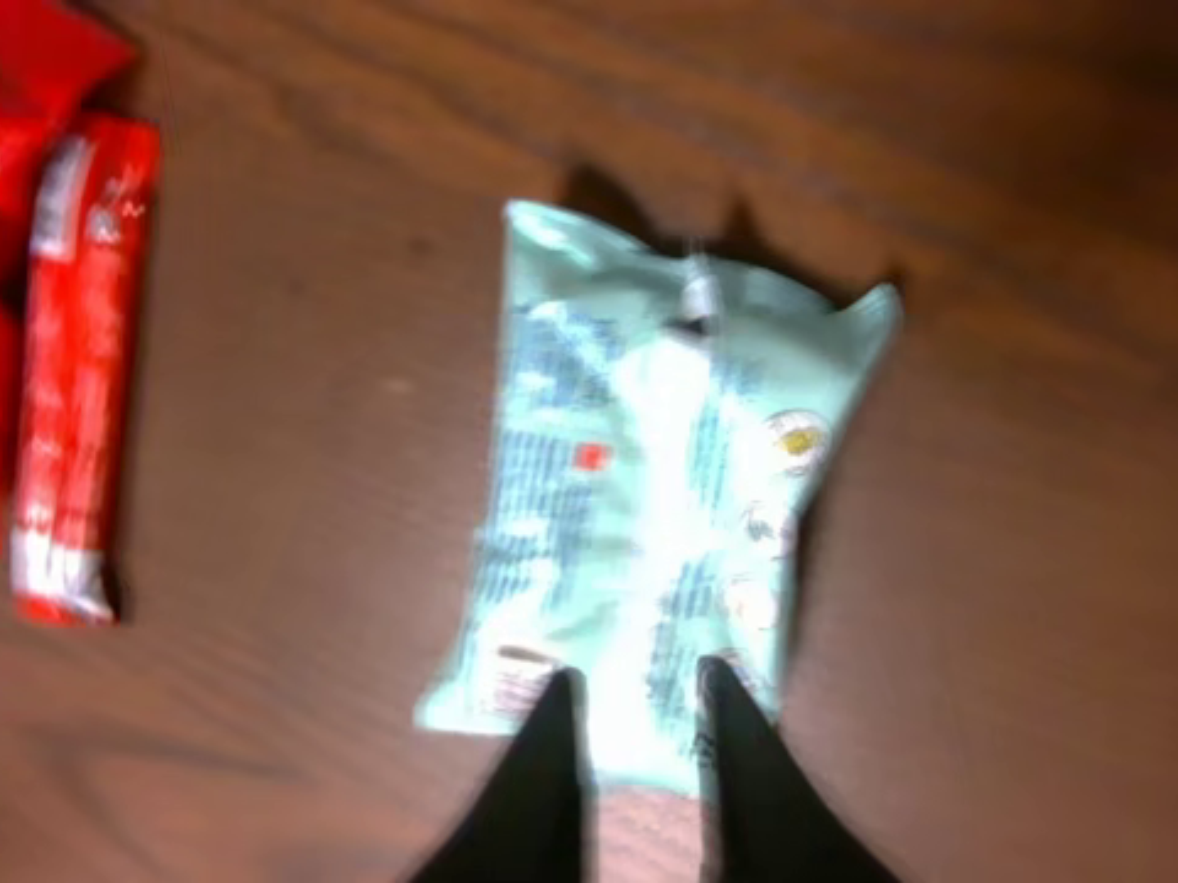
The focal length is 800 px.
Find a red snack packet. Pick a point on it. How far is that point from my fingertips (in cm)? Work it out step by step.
Where the fingertips would meet: at (621, 730), depth ≈ 9.5 cm
Red snack packet: at (94, 204), depth ≈ 21.1 cm
Ahead = object depth - fingertip depth = 21.1 - 9.5 = 11.6 cm
Right of the fingertips ≈ -14.1 cm
Down from the fingertips ≈ -9.7 cm
Total distance = √(ahead² + right² + down²) = √(11.6² + (-14.1)² + (-9.7)²) = 20.7 cm
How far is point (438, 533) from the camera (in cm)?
21.1
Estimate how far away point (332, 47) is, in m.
0.191
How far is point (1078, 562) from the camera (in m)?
0.168
